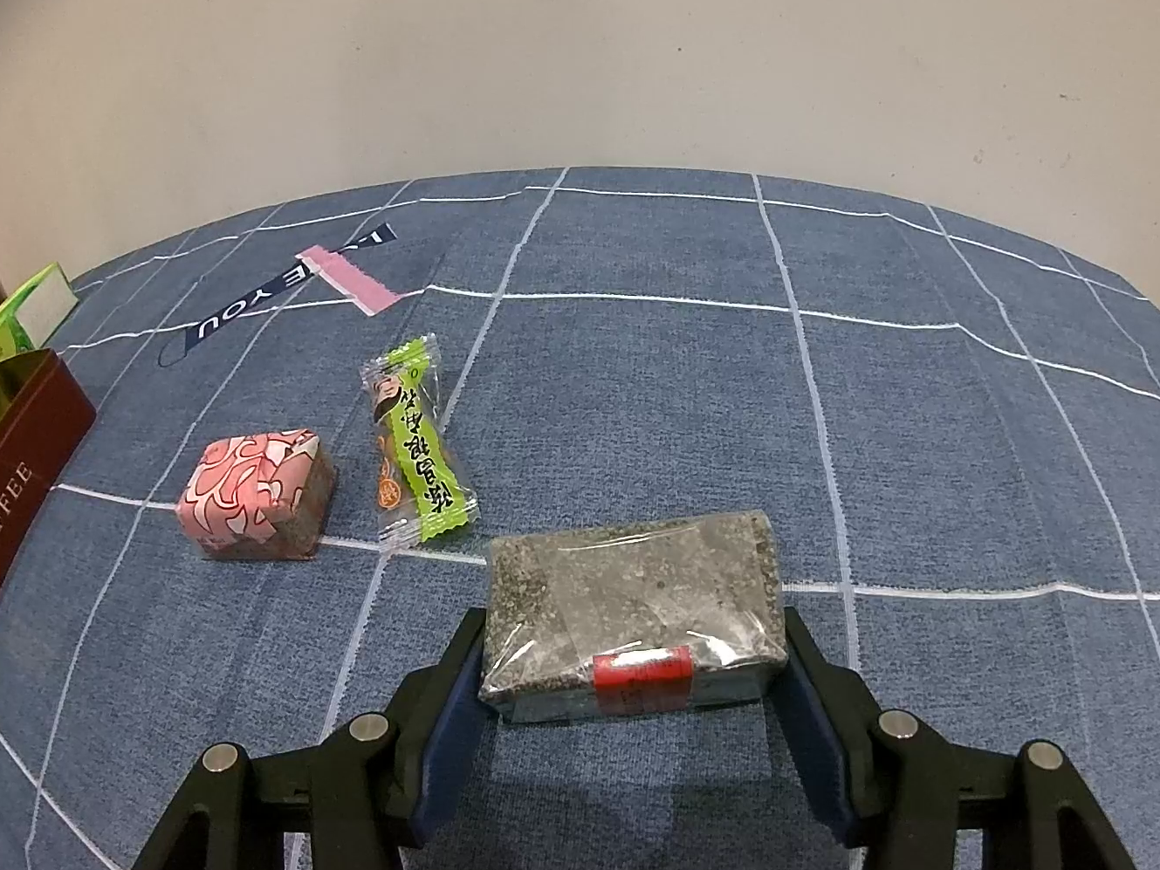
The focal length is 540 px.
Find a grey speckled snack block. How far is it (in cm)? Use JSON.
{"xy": [653, 614], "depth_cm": 10.0}
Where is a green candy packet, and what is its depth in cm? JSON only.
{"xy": [424, 496], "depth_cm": 14.2}
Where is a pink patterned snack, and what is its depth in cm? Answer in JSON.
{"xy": [255, 496], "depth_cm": 12.2}
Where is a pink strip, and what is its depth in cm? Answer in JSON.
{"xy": [371, 295], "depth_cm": 22.4}
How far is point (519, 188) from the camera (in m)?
0.298
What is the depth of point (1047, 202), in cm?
26.8
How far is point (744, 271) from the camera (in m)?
0.226
